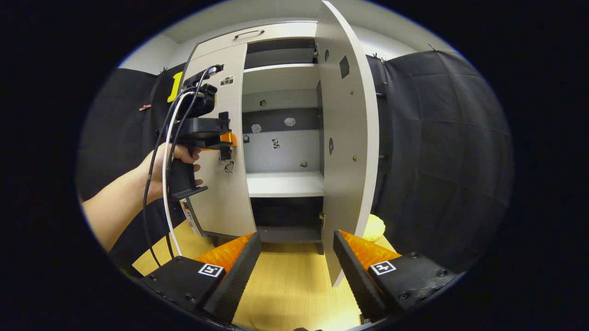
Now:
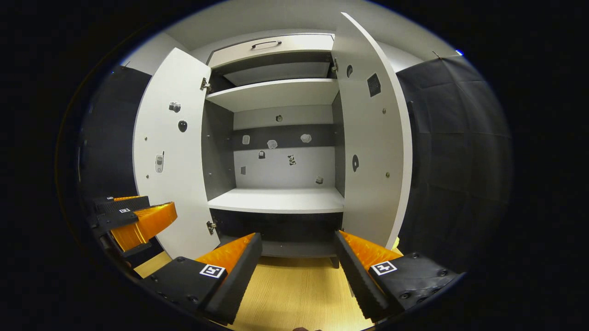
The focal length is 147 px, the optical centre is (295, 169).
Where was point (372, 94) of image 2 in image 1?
[342, 76]
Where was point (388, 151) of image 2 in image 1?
[355, 133]
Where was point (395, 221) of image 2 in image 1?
[362, 206]
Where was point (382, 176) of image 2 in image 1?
[350, 159]
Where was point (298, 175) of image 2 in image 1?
[283, 159]
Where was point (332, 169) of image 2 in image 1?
[316, 152]
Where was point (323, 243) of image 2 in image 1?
[307, 228]
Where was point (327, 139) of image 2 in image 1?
[312, 122]
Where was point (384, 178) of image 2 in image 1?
[352, 161]
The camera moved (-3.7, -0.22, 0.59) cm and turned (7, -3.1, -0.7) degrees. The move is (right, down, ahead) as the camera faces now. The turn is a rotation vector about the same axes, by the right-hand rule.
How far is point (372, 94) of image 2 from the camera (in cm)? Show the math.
Match in image 1: (342, 76)
Lens distortion: too large to triangulate
Depth by eye ≈ 18.1 cm
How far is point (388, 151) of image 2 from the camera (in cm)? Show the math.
Match in image 1: (355, 133)
Lens distortion: too large to triangulate
Depth by eye ≈ 16.6 cm
